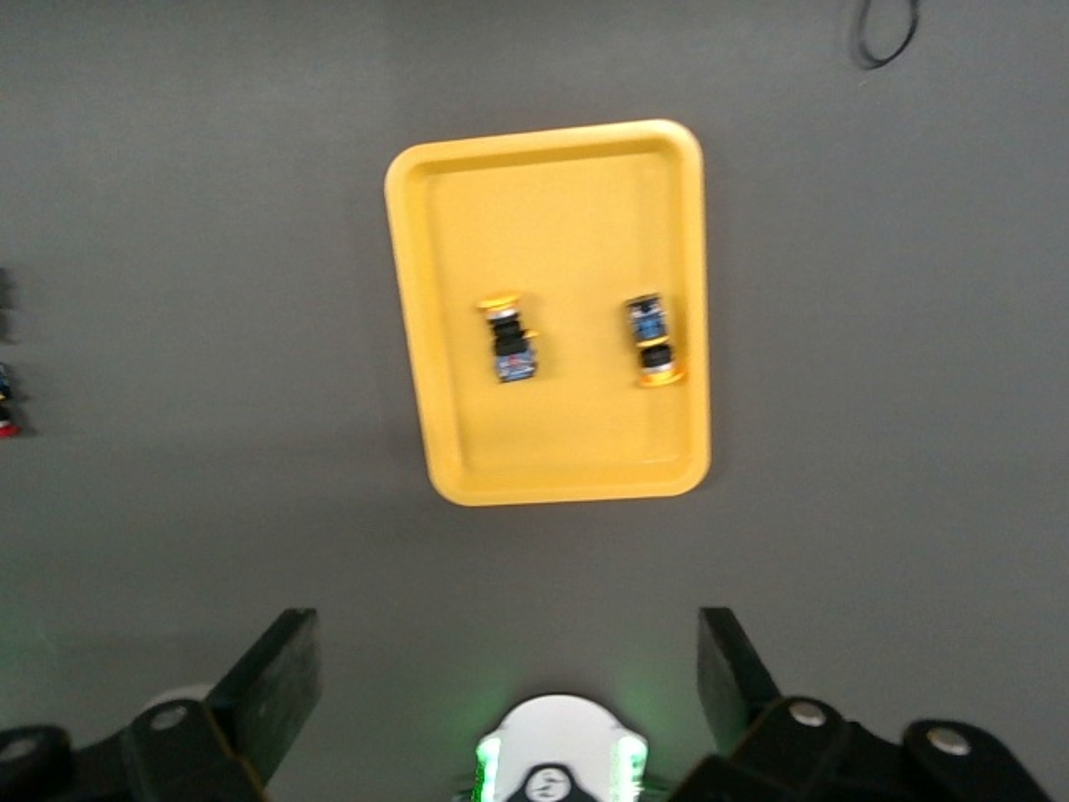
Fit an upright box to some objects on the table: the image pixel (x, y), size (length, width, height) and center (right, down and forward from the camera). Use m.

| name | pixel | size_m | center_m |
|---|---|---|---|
| yellow plastic tray | [582, 223] | [0.333, 0.268, 0.028] | [0.020, -0.067, 0.594] |

